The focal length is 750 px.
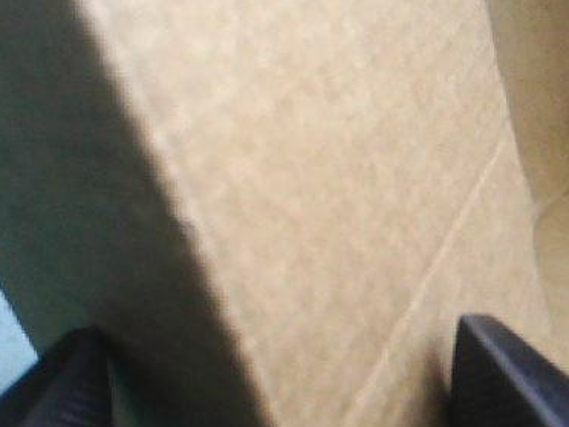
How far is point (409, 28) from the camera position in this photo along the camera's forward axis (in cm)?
13.7

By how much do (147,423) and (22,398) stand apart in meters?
0.035

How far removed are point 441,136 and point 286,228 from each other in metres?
0.057

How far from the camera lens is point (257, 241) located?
0.309 ft

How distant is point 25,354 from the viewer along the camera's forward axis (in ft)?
1.232

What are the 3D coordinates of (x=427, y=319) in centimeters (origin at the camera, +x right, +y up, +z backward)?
(2.4, -1.8, -13.1)

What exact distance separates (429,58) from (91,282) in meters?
0.076

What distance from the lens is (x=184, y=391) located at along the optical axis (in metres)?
0.107

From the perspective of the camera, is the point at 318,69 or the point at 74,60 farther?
the point at 318,69

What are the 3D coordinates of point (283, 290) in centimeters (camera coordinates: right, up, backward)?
(0.0, -1.0, -9.8)

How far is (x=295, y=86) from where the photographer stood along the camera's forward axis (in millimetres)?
104

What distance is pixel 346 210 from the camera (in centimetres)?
11.2

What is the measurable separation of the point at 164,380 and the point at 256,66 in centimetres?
4.7

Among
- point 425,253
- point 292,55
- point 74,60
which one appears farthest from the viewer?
point 425,253

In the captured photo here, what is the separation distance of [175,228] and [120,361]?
4.1cm

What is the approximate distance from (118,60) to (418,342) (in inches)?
2.89

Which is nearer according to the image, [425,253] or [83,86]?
[83,86]

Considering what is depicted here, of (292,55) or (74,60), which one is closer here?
(74,60)

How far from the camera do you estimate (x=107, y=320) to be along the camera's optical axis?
113mm

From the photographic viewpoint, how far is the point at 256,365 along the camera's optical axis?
0.306 ft

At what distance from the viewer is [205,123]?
0.088m

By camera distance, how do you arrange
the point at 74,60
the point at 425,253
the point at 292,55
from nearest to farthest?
the point at 74,60 → the point at 292,55 → the point at 425,253

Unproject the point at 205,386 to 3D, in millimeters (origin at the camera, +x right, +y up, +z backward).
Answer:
(-11, -23, -102)
